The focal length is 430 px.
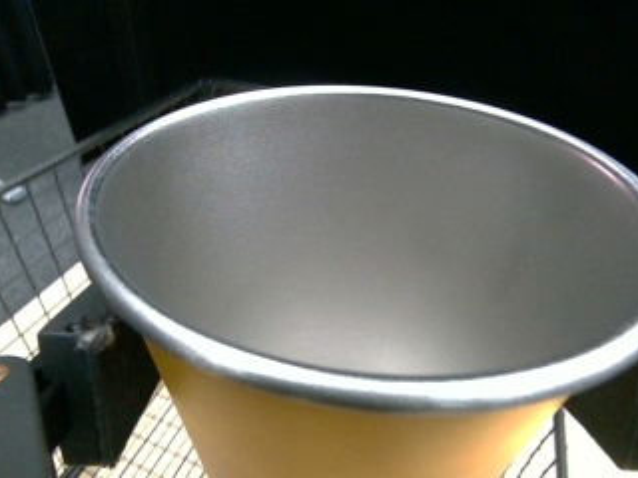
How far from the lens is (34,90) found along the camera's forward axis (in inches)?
81.53

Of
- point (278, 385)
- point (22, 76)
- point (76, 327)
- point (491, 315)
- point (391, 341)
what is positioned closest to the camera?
point (278, 385)

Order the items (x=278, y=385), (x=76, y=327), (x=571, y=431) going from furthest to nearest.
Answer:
1. (x=571, y=431)
2. (x=76, y=327)
3. (x=278, y=385)

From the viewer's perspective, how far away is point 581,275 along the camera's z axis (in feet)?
0.212

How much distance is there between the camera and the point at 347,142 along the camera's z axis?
0.306ft

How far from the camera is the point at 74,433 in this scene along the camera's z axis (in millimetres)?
67

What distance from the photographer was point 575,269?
0.217 ft

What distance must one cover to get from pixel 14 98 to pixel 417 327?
8.176 ft

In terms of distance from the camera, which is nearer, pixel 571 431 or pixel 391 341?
pixel 391 341

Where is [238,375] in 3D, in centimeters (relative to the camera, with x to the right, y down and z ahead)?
(-0.7, 1.3, 4.0)

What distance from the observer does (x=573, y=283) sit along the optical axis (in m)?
0.066

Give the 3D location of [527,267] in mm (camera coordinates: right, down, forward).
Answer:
(37, 5, 77)

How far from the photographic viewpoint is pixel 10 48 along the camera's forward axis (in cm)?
189.6

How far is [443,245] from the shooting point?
0.300ft

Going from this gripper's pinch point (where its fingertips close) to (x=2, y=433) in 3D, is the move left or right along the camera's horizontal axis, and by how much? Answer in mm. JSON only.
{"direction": "left", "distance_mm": 43}

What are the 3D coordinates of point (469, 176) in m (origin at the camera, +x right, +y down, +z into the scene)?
(0.029, -0.012, 0.085)

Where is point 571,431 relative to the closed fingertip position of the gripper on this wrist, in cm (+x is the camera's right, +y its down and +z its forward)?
(15.1, 11.2, 15.8)

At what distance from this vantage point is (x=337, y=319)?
116 mm

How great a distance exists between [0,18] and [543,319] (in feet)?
7.968

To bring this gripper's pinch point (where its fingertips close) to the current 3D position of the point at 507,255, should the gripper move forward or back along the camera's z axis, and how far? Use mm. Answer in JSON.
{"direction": "back", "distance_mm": 33}

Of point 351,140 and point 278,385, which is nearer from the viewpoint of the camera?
point 278,385

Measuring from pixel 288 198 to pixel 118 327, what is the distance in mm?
42

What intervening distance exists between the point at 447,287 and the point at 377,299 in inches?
0.81

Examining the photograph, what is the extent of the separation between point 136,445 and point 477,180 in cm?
24.3

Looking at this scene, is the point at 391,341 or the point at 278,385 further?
the point at 391,341

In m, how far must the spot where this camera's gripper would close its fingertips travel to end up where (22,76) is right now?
2.496

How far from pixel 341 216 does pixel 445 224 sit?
22 mm
